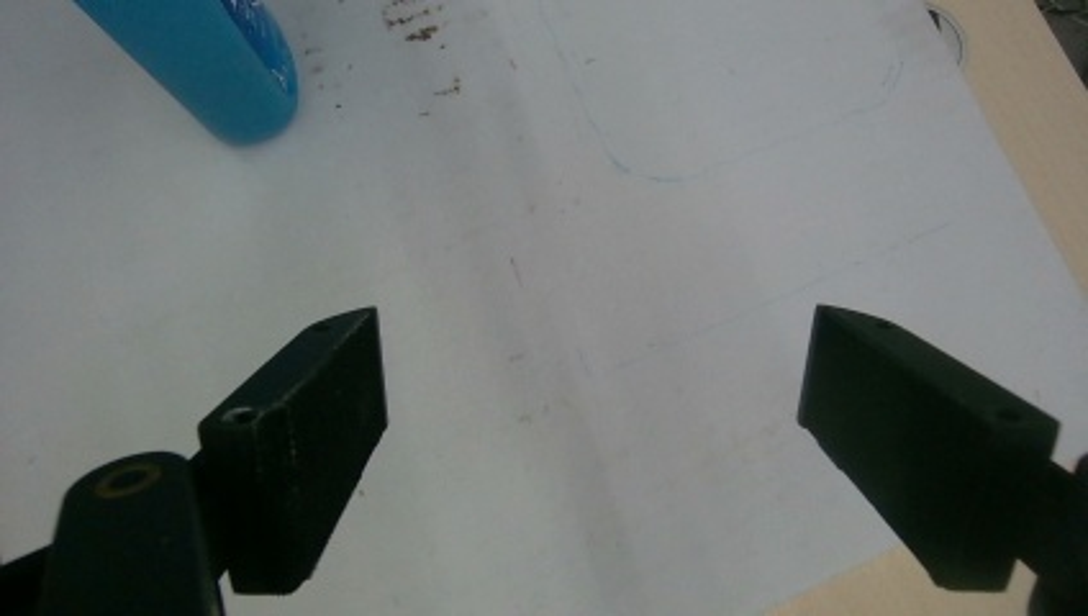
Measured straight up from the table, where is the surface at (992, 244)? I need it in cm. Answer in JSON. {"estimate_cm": 0.0}
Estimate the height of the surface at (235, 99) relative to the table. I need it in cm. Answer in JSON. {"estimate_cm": 3.9}
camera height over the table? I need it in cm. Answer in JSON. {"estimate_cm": 25.3}
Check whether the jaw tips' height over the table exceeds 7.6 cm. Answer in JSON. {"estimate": true}
